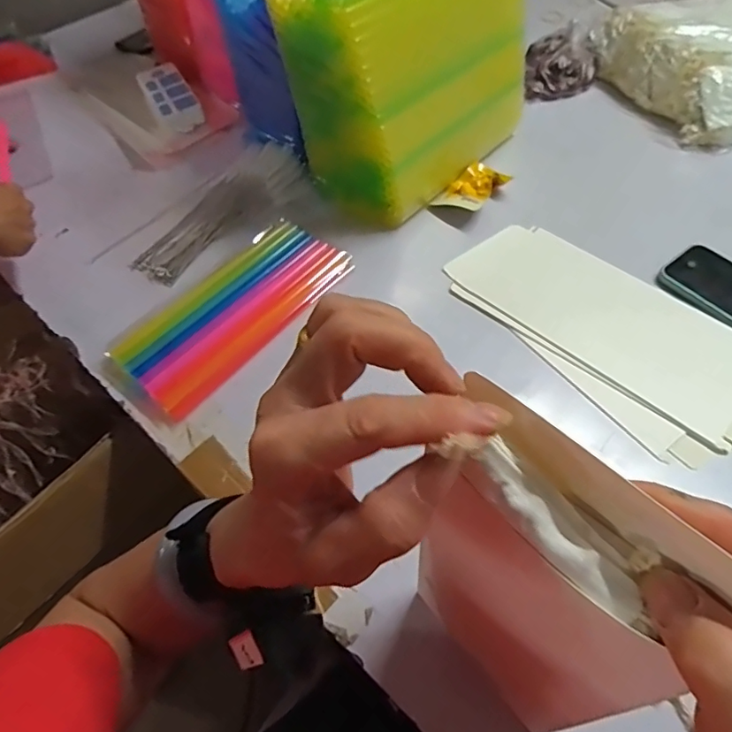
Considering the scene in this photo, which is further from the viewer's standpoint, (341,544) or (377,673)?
(377,673)

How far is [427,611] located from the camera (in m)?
0.432

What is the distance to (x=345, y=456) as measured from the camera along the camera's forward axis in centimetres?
17.9

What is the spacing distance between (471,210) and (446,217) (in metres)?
0.033

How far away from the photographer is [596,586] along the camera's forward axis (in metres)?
0.174

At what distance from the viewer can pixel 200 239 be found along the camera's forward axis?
2.222ft

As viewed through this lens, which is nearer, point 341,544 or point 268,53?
point 341,544

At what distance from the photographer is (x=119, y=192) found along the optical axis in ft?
2.531

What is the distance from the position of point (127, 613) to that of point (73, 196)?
0.667m

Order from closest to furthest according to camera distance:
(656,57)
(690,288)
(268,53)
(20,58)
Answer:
(690,288)
(268,53)
(656,57)
(20,58)

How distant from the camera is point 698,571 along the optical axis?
168mm

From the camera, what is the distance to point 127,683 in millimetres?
321

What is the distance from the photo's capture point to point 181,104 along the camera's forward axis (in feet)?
2.738

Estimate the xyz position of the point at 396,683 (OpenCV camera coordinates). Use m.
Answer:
(0.023, 0.238, 0.409)

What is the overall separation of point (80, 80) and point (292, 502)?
106.1cm

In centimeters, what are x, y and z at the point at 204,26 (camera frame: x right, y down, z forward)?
(-25.9, -54.7, 83.7)

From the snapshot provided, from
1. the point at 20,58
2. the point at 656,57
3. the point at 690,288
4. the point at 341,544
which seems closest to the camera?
the point at 341,544

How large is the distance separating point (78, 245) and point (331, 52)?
428 mm

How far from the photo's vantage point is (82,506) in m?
0.602

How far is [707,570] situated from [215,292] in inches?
21.42

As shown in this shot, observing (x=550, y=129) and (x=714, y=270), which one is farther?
(x=550, y=129)

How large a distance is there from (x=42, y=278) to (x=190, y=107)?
0.360 metres

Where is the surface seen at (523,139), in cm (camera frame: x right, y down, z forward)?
(23.2, -33.3, 76.6)
